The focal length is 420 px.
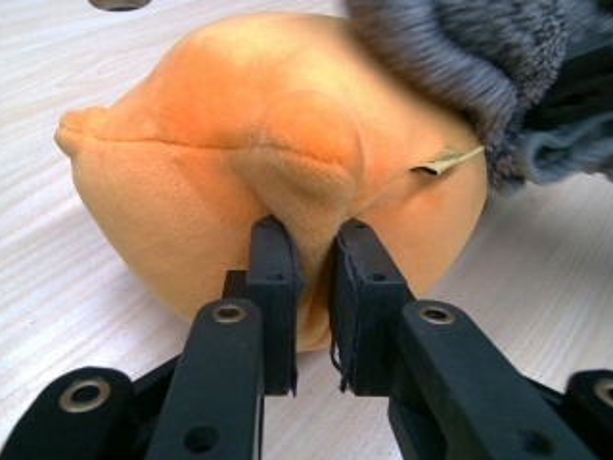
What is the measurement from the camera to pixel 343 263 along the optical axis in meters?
0.09

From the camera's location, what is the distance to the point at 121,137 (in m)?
0.10

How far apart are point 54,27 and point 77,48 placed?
0.119 feet

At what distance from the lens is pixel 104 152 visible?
99 millimetres

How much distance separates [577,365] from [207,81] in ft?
0.60

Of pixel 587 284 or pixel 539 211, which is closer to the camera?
pixel 587 284

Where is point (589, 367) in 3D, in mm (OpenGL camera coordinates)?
(116, -56, -180)

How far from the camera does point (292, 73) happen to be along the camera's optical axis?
0.360 ft

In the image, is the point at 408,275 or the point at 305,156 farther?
the point at 408,275

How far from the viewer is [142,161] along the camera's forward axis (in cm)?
9.7

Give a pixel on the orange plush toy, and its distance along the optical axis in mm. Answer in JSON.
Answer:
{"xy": [249, 154], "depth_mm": 91}

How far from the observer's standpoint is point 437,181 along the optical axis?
107 millimetres

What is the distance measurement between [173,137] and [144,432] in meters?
0.06

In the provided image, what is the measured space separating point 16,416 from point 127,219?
0.09 meters

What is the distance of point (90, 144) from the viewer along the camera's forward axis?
0.10 metres

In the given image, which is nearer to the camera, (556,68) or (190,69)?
(190,69)

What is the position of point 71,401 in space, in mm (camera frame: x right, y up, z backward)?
(-32, -23, -53)

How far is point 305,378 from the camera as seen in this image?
0.16 meters
